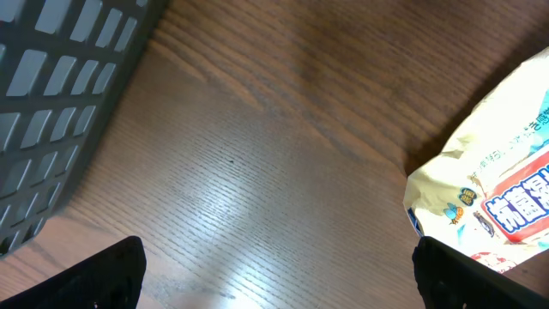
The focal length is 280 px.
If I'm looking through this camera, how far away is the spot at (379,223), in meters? 0.262
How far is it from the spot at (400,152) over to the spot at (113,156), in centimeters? 27.0
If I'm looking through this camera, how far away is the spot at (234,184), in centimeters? 26.5
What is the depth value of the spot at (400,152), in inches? 9.9
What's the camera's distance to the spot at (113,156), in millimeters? 269
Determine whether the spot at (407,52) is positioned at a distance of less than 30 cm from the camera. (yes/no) yes
